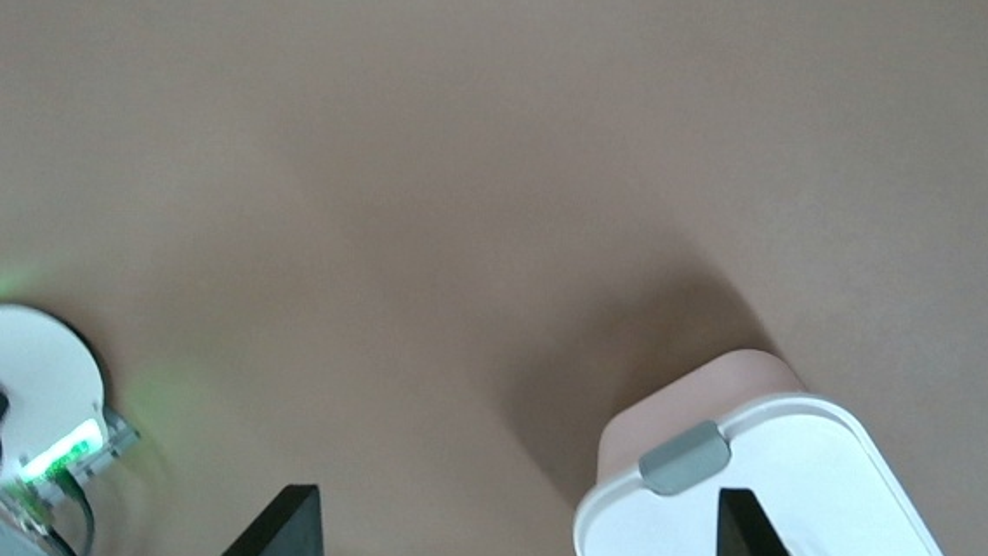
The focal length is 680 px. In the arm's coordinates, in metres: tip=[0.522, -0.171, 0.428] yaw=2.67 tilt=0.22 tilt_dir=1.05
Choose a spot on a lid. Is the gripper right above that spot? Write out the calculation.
Lid: pixel (843, 516)
Going straight down, the gripper lands at: (553, 185)
Offset right in the picture ~ 0.216 m
Offset up in the picture ~ -0.227 m
Picture right, in the arm's axes = (cos(yaw), sin(yaw)) = (cos(2.67), sin(2.67)) = (-0.891, 0.454)
Picture up, in the arm's axes = (-sin(yaw), cos(yaw)) = (-0.454, -0.891)
Move = offset right * picture right + offset up * picture up = 0.216 * (-0.891, 0.454) + (-0.227) * (-0.454, -0.891) = (-0.089, 0.300) m
New position = tip + move = (0.522, -0.171) + (-0.089, 0.300) = (0.433, 0.129) m
Length of the move = sqrt((-0.089)**2 + 0.300**2) = 0.313 m
Lined up (within 0.02 m)? 0.313 >= 0.02, so no
